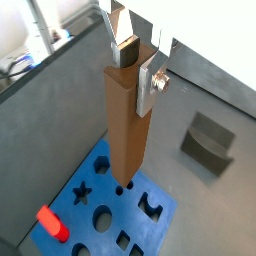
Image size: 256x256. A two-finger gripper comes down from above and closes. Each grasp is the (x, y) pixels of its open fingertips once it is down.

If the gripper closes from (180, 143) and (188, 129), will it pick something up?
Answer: No

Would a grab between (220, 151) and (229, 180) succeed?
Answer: Yes

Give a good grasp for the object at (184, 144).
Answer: [[207, 169], [218, 151]]

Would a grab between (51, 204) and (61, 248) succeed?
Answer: Yes

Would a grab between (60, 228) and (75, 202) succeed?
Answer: No

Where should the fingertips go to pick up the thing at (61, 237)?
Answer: [[46, 238], [62, 213]]

